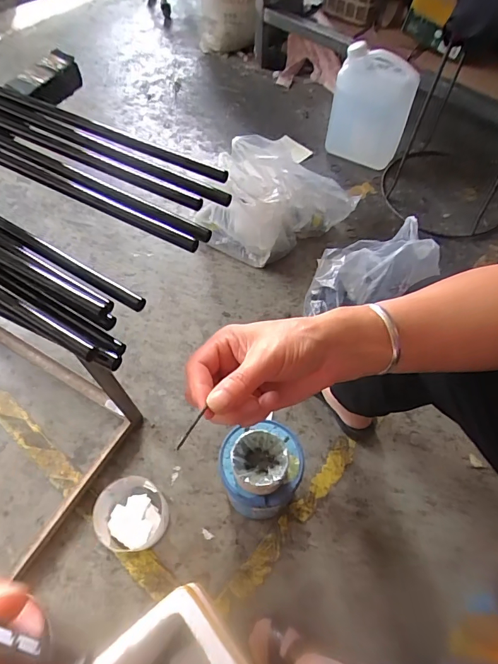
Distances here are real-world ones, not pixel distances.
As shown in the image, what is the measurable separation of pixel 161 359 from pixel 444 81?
102.0 centimetres

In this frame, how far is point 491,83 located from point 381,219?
0.476 metres

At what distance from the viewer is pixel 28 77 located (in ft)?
1.409

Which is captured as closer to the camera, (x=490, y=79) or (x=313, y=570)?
(x=313, y=570)

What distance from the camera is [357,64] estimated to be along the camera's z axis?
1105 millimetres

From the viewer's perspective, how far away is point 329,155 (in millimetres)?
1249

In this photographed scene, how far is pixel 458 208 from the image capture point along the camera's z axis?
1.141m

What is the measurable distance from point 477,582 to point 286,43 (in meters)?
1.632

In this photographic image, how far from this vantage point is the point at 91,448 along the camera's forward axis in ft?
2.640

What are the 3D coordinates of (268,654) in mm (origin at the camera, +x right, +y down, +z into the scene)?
(28, 462, 598)

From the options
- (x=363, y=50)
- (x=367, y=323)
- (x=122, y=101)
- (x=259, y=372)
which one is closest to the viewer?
(x=259, y=372)

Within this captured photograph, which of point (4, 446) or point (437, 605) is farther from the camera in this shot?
point (4, 446)

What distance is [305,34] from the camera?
4.648ft

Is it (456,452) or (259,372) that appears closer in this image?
(259,372)

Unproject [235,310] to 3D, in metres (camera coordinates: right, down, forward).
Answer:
(-0.032, -0.049, 0.965)

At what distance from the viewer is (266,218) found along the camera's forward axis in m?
0.862

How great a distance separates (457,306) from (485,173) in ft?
3.689

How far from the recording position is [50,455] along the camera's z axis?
0.799m

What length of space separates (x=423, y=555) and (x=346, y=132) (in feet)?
3.348

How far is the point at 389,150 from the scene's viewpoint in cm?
117.5

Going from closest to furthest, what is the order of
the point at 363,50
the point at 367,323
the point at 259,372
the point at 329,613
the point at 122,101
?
the point at 259,372, the point at 367,323, the point at 329,613, the point at 363,50, the point at 122,101

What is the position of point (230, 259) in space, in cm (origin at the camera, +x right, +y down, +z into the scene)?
(-4.6, -17.7, 102.8)

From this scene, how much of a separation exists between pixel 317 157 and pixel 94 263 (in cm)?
70.8
